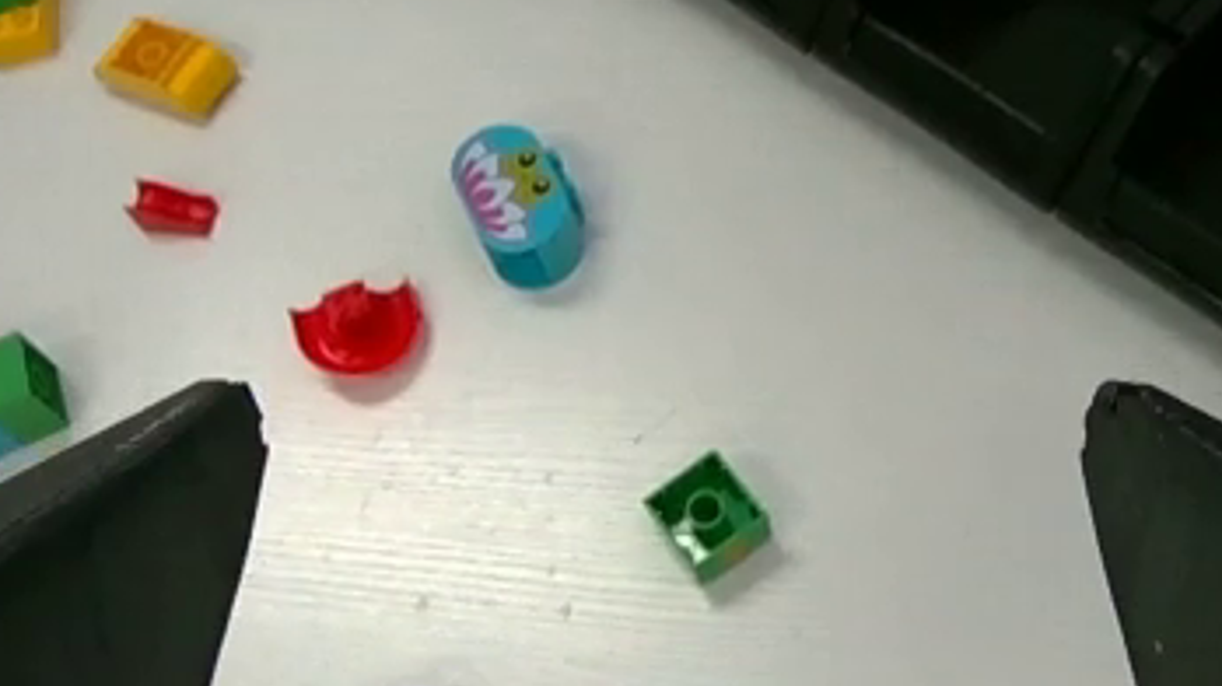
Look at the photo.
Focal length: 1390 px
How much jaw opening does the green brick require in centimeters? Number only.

3.4

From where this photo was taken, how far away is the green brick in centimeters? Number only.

48.2

